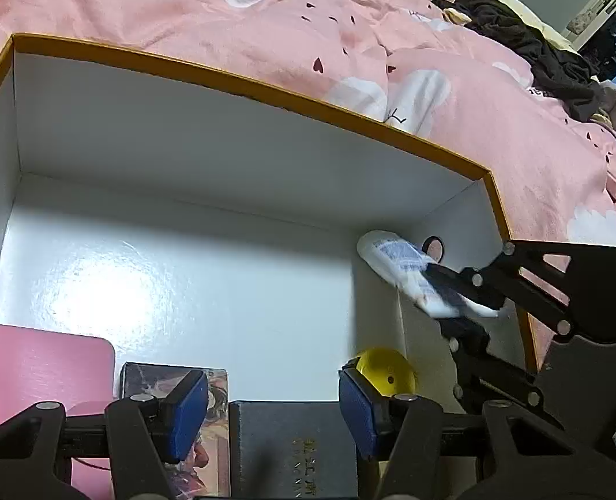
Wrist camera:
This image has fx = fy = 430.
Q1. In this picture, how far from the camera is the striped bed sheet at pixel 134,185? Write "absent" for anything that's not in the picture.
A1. absent

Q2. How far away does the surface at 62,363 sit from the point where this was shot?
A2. 18.7 cm

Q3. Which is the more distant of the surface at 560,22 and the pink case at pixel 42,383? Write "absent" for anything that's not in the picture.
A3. The surface at 560,22

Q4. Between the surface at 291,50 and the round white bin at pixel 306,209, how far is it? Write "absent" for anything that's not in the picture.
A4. absent

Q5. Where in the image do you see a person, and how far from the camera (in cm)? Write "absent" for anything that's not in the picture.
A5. absent

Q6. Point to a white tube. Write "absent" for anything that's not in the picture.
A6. 406,272

